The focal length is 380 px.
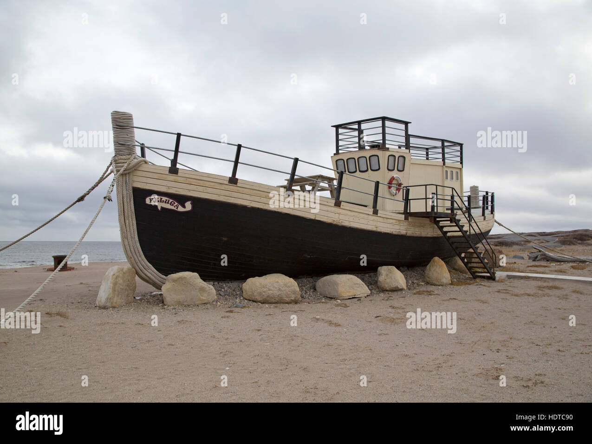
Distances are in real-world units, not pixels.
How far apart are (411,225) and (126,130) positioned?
29.1ft

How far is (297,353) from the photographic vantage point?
564cm

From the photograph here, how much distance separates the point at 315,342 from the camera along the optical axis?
625cm

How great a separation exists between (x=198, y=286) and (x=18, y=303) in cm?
493

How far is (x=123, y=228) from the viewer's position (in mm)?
8327

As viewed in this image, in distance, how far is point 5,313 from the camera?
807cm

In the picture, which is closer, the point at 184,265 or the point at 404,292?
the point at 184,265

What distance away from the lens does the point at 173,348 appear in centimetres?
575

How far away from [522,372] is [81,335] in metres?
6.59

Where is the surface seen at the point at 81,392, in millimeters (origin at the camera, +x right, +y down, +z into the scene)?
(-2325, 1845, 4080)

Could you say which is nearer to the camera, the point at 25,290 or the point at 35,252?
the point at 25,290

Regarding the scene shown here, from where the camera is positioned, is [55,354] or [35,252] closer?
[55,354]

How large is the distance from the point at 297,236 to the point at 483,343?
5.00 metres

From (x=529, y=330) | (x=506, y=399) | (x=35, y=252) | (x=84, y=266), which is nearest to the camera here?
(x=506, y=399)

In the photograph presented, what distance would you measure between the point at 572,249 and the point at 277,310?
2957cm

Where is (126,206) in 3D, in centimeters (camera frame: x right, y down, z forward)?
(-371, -33, 826)

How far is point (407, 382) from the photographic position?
4.48 meters

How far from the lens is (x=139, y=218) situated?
8.41m

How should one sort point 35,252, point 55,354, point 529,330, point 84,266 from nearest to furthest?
point 55,354 < point 529,330 < point 84,266 < point 35,252

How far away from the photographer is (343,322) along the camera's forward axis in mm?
7676

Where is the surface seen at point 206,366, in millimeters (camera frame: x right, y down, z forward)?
(-1194, 1930, 5057)

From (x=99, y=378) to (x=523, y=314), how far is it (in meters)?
8.10
